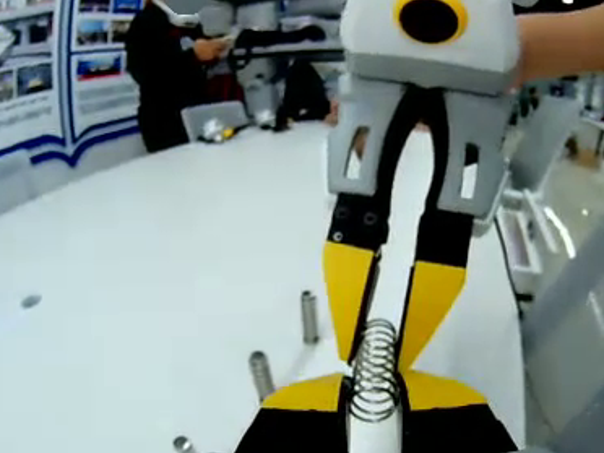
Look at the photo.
Q: Distance of the spot at pixel (372, 91) from the lens in mm?
A: 148 mm
Q: Could you tell me how far apart the spot at pixel (372, 91) and the spot at pixel (124, 434) really are in mm?
A: 311 mm
Q: From this vantage point, how far off is the spot at pixel (148, 358) in mm?
A: 310 mm
Q: Let me know the depth of the spot at pixel (124, 434). Use mm.
A: 224 mm
Q: Measure how far the spot at pixel (330, 51) and the spot at pixel (258, 49) are from each other. Use mm.
A: 540 mm
Q: What's the camera's distance to the spot at pixel (330, 51) in mm?
A: 2280 mm
Q: What's the camera's distance to the spot at pixel (258, 49) in mm?
A: 2338 mm
Q: Given the spot at pixel (85, 122) and the spot at pixel (601, 218), return the one closer to the camera.
A: the spot at pixel (601, 218)
